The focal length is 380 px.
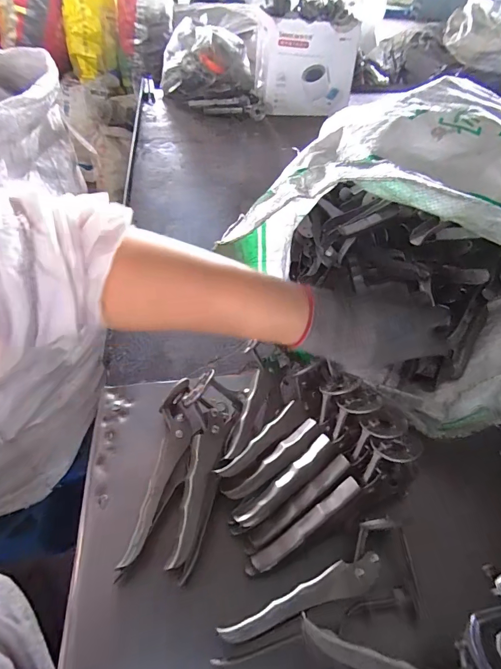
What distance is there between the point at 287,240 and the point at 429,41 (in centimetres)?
247.1

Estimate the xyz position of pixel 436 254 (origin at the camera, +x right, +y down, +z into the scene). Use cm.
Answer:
(27.5, -11.9, 53.3)

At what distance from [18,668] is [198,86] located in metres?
1.235

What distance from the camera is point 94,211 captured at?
0.842 feet

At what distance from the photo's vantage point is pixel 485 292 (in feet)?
1.498

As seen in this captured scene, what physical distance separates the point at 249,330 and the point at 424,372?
0.255m

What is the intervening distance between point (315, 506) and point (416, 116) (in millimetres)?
385

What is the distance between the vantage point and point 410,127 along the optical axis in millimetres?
345

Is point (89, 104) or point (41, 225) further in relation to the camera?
point (89, 104)

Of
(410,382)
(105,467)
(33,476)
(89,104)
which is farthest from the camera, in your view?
(89,104)

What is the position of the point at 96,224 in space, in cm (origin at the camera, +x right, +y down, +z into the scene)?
(-10.1, -7.4, 25.6)

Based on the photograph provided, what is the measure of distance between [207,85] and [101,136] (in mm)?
810

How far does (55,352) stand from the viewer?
821 mm

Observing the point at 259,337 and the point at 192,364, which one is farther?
the point at 192,364

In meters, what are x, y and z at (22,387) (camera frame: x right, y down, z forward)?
(-0.448, 0.101, 0.807)

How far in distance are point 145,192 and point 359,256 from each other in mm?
451

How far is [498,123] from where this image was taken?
334 millimetres

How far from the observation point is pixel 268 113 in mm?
1141

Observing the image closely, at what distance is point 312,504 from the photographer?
348mm

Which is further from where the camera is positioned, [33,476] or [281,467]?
[33,476]

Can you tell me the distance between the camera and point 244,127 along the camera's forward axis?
1.018 meters

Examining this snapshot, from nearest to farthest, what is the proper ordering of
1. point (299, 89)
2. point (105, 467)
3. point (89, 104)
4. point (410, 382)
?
point (105, 467)
point (410, 382)
point (299, 89)
point (89, 104)

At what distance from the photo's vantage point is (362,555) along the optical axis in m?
0.326
